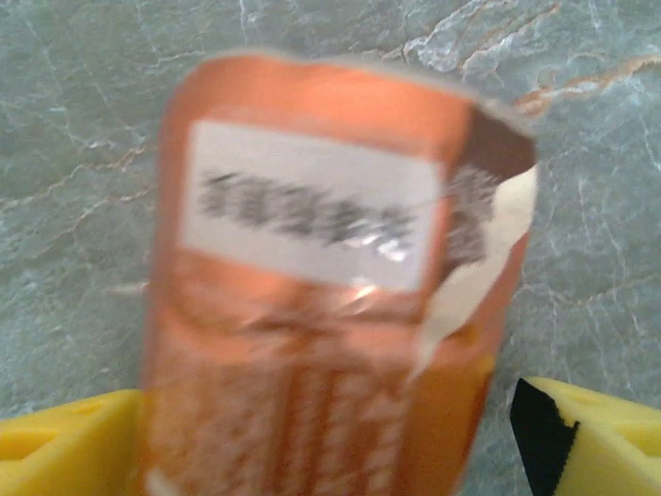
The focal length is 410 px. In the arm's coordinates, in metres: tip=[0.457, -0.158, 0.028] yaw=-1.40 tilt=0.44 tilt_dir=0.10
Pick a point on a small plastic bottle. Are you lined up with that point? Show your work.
Small plastic bottle: pixel (321, 300)
Where the gripper would land: (330, 399)
Offset right in the picture ~ -0.002 m
Offset up in the picture ~ 0.026 m
Picture right, in the arm's axes = (cos(yaw), sin(yaw)) = (cos(-1.40), sin(-1.40)) = (0.170, -0.985)
Picture up, in the arm's axes = (-sin(yaw), cos(yaw)) = (0.985, 0.170)
Move = offset right * picture right + offset up * picture up = -0.002 * (0.170, -0.985) + 0.026 * (0.985, 0.170) = (0.025, 0.006) m
New position = tip + move = (0.457, -0.158) + (0.025, 0.006) = (0.482, -0.152) m
Distance to move = sqrt(0.025**2 + 0.006**2) = 0.026 m
Lined up (within 0.02 m)? 0.026 >= 0.02, so no
